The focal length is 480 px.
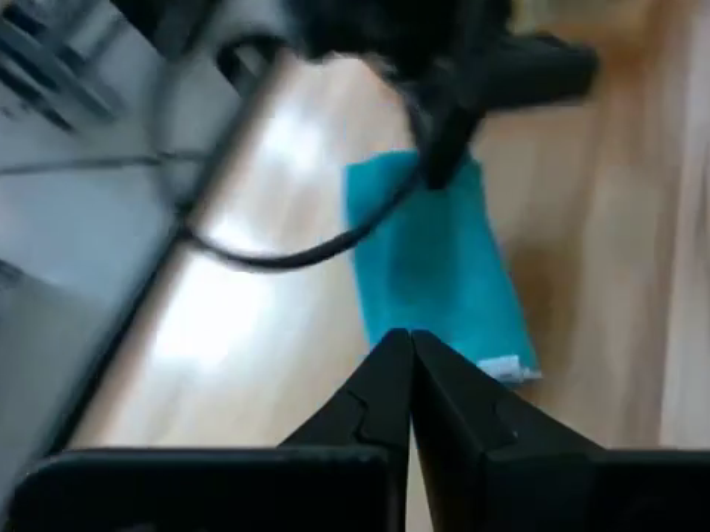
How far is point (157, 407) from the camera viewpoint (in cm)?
38.4

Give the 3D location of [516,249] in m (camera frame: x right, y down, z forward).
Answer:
(0.102, -0.011, 0.298)

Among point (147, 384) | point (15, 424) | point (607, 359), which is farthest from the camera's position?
point (15, 424)

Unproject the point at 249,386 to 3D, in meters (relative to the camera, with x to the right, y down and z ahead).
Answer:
(-0.076, 0.087, 0.348)

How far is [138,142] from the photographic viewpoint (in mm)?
2904

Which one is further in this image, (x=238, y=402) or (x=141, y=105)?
(x=141, y=105)

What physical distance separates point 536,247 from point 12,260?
3.384m

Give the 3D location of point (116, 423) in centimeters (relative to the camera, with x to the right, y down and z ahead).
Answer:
(-19.5, 12.9, 39.6)

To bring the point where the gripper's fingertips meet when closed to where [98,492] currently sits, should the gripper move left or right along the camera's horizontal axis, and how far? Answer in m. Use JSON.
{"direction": "left", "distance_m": 0.033}

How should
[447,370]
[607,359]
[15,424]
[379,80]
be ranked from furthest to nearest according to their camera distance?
1. [15,424]
2. [379,80]
3. [607,359]
4. [447,370]

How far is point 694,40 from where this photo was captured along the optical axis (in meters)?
0.312

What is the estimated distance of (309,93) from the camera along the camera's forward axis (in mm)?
513

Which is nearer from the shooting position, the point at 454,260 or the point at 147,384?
the point at 454,260

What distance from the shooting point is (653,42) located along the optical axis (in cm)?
32.9

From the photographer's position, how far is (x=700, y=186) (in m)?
0.260

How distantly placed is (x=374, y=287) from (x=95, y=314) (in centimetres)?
226.1

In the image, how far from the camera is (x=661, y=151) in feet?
0.929

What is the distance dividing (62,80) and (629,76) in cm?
380.8

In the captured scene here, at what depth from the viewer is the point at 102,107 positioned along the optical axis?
3374 mm

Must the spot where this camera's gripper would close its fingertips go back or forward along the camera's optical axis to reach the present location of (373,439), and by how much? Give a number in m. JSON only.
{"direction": "back", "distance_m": 0.050}

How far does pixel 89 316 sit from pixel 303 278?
216.7 centimetres

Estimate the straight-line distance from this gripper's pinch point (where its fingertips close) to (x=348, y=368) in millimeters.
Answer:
212

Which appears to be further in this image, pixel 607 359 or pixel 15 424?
pixel 15 424

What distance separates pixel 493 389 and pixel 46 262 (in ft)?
10.248

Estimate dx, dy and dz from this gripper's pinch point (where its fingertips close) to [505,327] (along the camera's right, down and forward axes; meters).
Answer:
(0.061, 0.011, 0.128)

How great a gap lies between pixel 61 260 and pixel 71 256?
0.079 meters

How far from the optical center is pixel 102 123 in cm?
334.5
